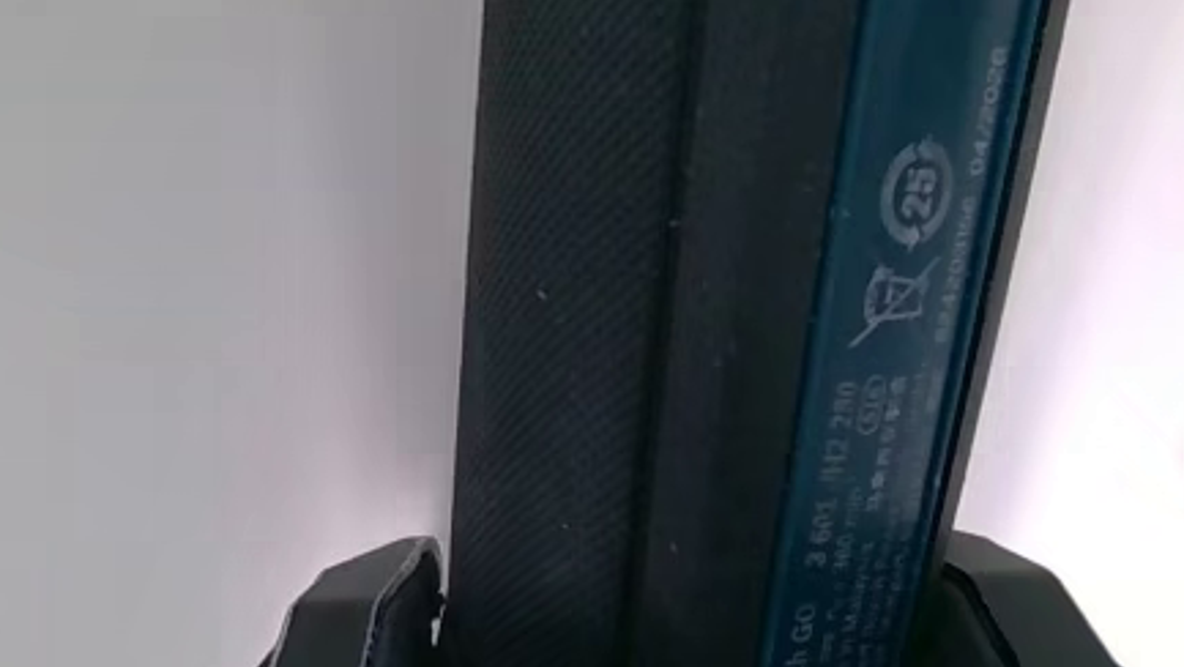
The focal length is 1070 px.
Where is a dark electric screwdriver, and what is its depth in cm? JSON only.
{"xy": [756, 129], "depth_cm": 6.0}
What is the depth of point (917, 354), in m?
0.066
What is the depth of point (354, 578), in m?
0.082
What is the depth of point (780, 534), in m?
0.067
